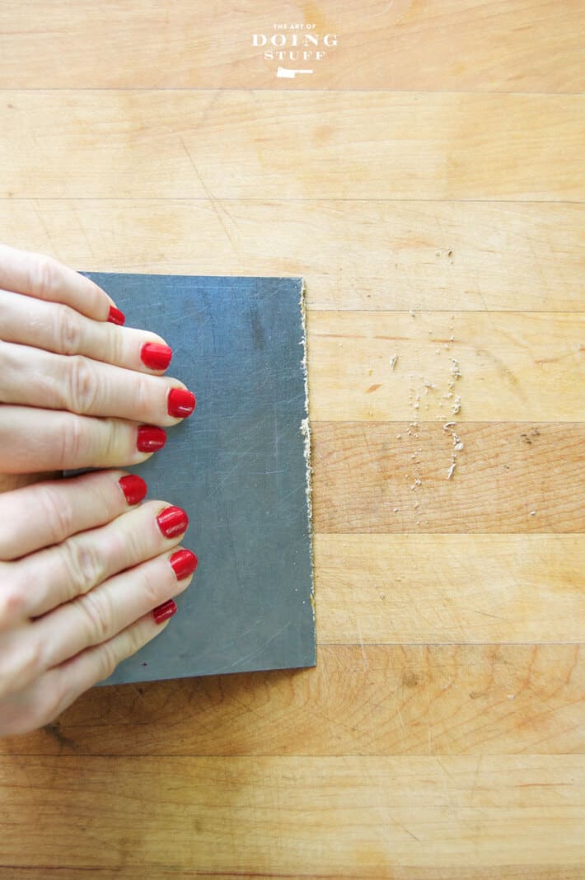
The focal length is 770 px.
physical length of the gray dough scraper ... 15 centimeters
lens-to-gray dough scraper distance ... 29 centimeters
